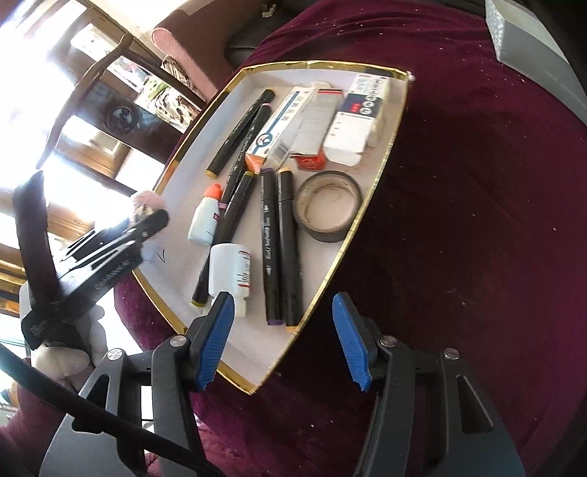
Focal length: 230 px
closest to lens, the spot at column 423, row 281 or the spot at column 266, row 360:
the spot at column 423, row 281
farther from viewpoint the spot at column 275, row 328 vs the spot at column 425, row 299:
the spot at column 275, row 328
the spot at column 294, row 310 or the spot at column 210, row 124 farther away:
the spot at column 210, row 124
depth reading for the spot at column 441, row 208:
0.15 meters
